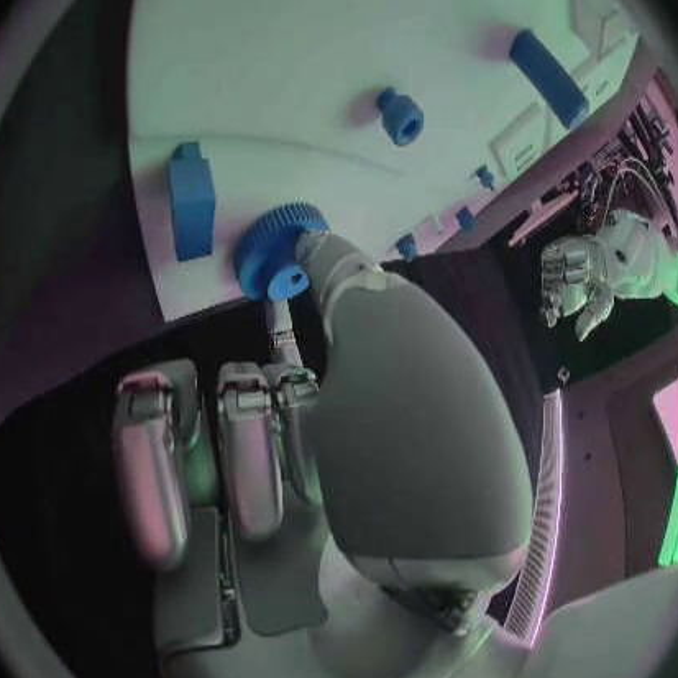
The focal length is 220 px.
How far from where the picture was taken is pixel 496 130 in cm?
11.1

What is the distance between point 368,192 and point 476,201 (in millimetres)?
219

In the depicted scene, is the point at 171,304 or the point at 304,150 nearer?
the point at 304,150

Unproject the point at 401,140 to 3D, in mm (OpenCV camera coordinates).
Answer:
(22, -57, 65)

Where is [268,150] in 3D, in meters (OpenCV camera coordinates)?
(-0.026, -0.056, 0.068)

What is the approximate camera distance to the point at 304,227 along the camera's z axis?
115 millimetres

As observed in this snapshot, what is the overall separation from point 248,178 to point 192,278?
6.2cm

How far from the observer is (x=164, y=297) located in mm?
104

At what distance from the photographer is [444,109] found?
0.256ft

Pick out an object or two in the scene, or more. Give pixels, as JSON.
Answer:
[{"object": "gear", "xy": [279, 253]}]

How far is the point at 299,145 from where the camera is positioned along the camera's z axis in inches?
2.89

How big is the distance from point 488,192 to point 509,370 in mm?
1427

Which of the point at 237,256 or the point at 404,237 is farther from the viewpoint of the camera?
the point at 404,237

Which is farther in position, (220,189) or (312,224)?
(312,224)

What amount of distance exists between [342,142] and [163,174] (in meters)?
0.071

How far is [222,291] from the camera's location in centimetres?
14.1

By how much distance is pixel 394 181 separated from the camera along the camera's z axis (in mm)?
127

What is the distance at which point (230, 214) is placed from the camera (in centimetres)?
8.6
